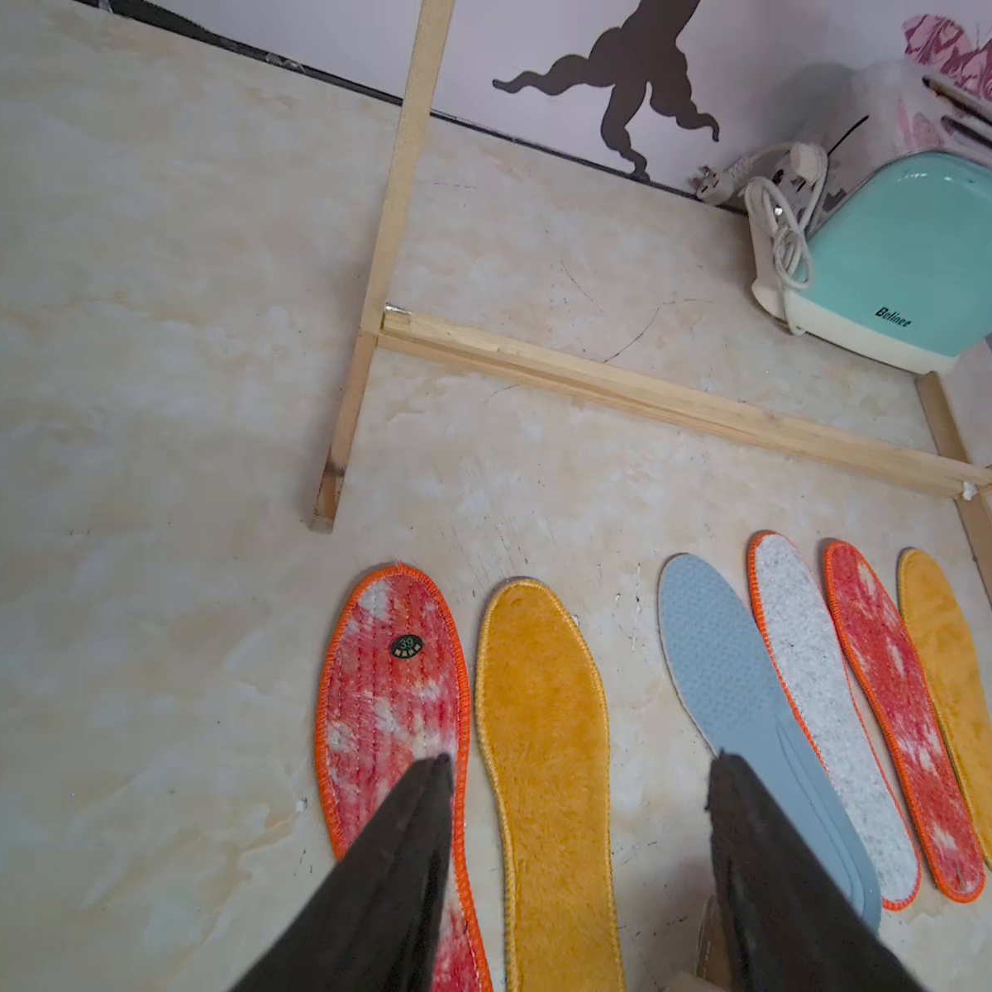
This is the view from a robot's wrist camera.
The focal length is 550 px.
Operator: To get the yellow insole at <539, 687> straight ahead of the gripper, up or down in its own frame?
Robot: down
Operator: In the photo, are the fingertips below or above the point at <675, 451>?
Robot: below
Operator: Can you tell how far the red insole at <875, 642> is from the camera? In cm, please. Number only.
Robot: 44.6
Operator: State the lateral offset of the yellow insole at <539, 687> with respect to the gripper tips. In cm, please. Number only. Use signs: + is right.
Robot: -1.8
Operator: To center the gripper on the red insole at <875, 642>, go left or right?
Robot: right
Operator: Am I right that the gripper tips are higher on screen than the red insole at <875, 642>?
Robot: no
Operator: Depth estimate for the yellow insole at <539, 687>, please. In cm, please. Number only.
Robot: 33.1
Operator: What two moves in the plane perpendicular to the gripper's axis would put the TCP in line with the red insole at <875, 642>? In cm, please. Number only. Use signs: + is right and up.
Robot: 24.5, -22.6
